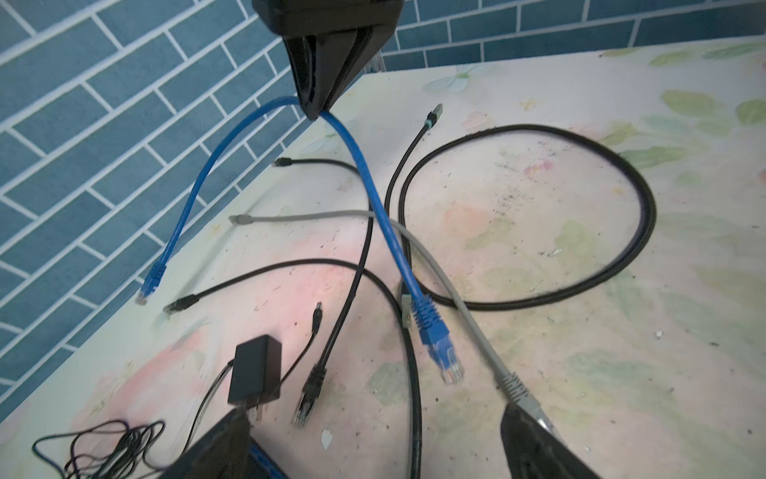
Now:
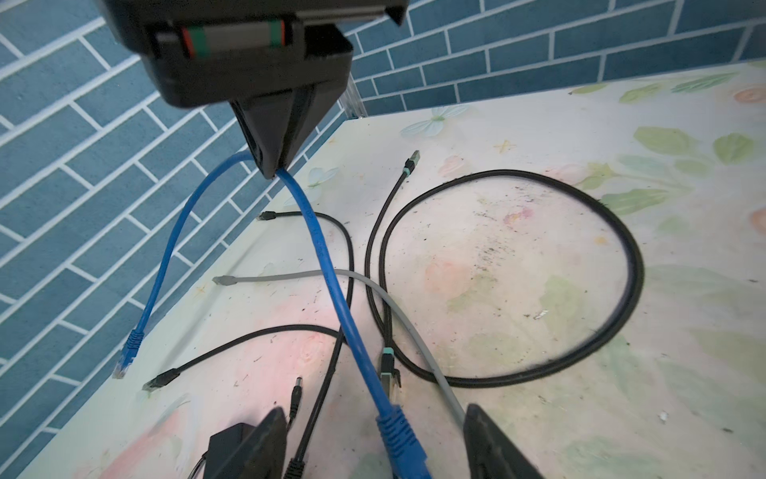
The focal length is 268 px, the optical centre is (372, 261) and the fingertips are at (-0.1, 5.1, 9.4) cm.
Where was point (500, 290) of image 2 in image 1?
[516, 232]
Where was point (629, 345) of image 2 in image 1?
[635, 278]
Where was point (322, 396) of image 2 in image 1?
[342, 316]
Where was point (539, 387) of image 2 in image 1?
[548, 311]
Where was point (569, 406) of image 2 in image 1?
[575, 325]
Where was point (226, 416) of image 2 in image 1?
[247, 335]
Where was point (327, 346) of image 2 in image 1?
[346, 277]
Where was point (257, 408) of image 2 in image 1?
[278, 329]
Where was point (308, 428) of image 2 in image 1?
[329, 343]
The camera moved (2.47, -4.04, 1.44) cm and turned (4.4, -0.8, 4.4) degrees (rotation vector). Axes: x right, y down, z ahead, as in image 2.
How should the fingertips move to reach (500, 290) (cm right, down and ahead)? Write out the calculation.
Same point in image 1: (516, 232)
Lens distortion: small, but non-square pixels can throw off triangulation
Estimated depth ≈ 23.6 cm
Right of the camera ≈ 11.2 cm
Down from the camera ≈ 2.4 cm
From the fingertips = (right, down, depth) − fingertips = (11.2, 2.4, 23.6) − (-0.1, 5.1, 9.4) = (11.3, -2.7, 14.2) cm
Would the fingertips close on that exact spot? no
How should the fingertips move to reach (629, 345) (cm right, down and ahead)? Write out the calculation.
Same point in image 1: (635, 278)
Lens distortion: small, but non-square pixels can throw off triangulation
Estimated depth ≈ 17.7 cm
Right of the camera ≈ 17.1 cm
Down from the camera ≈ 5.1 cm
From the fingertips = (right, down, depth) − fingertips = (17.1, 5.1, 17.7) − (-0.1, 5.1, 9.4) = (17.2, 0.0, 8.3) cm
Would the fingertips close on that exact spot? no
